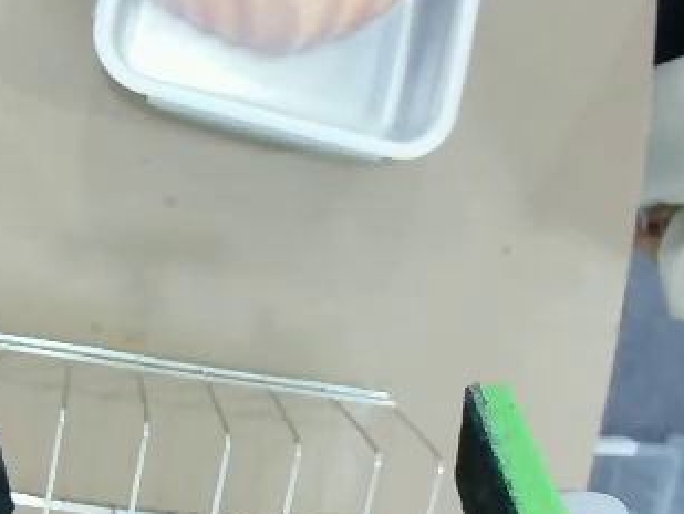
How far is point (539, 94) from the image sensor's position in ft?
1.656

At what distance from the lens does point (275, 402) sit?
1.526 feet

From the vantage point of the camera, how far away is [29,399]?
42.7 centimetres

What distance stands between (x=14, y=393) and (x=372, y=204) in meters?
0.236

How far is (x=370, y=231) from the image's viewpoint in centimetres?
47.7

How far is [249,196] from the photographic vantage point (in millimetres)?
457

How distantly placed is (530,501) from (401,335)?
1.250ft

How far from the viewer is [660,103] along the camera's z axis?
1.906 ft

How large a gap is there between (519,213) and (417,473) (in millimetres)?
174

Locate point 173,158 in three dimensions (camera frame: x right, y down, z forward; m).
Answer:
(-0.095, -0.056, 0.444)

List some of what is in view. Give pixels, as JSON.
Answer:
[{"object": "wire rack", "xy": [131, 437]}]

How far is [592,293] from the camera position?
0.519 meters

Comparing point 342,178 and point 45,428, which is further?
point 342,178

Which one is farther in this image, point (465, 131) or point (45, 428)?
point (465, 131)

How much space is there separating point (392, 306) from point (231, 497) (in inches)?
5.87

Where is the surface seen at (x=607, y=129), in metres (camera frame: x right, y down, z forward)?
(0.180, -0.084, 0.519)

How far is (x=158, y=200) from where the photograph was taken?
0.443 meters

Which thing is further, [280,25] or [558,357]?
[558,357]
